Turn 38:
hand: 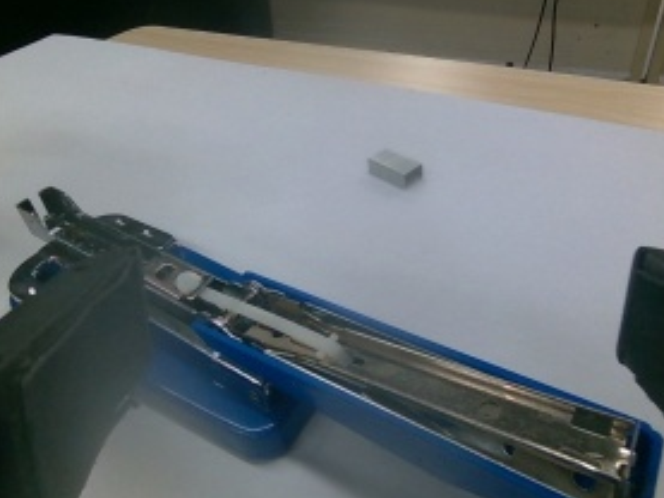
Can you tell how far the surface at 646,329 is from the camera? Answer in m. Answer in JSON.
{"estimate_m": 0.084}
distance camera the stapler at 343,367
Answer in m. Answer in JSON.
{"estimate_m": 0.129}
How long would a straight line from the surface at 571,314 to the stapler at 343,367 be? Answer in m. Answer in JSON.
{"estimate_m": 0.088}
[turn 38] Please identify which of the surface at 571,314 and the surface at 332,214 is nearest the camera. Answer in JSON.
{"estimate": "surface at 571,314"}
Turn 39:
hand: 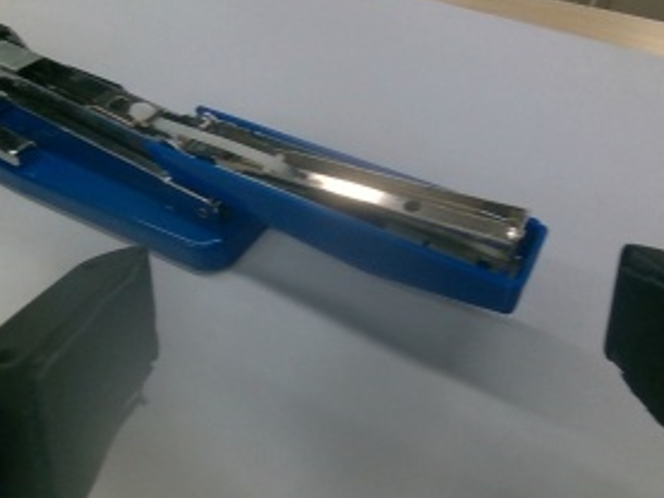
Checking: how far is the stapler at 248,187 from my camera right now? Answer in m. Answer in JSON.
{"estimate_m": 0.144}
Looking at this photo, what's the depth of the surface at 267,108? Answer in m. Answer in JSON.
{"estimate_m": 0.224}
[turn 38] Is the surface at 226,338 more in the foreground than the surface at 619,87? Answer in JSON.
{"estimate": true}
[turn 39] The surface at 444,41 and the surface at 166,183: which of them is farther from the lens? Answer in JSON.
{"estimate": "surface at 444,41"}
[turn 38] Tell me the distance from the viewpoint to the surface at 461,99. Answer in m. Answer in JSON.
{"estimate_m": 0.297}
